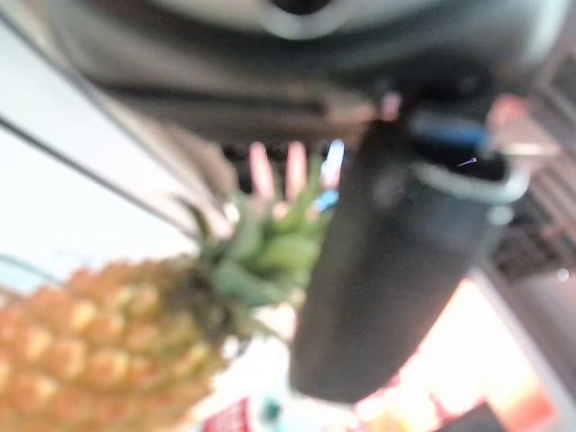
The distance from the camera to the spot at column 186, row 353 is 11.6cm.
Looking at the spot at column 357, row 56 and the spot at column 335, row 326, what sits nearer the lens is the spot at column 357, row 56.
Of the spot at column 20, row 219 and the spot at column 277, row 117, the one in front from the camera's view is the spot at column 277, row 117.
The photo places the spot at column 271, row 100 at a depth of 5.4cm.
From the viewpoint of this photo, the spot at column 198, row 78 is 4.9cm away.
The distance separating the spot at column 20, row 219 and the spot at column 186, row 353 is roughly 73.3cm.
